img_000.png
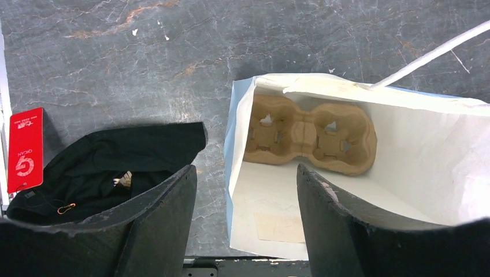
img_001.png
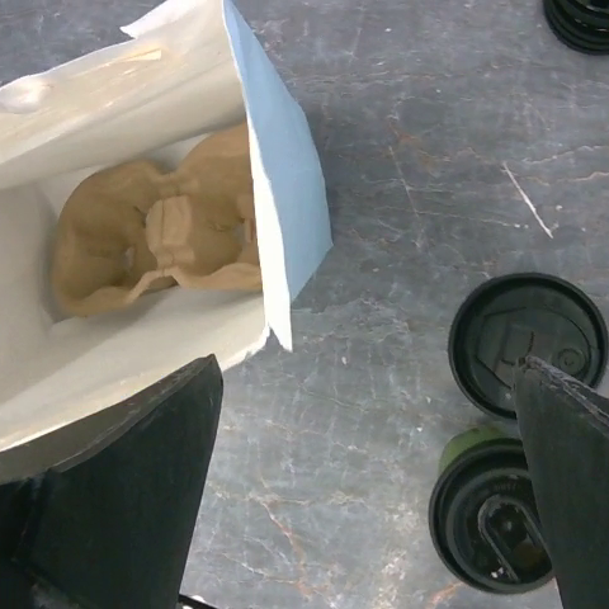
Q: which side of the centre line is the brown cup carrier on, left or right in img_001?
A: left
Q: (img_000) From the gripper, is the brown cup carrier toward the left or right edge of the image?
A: right
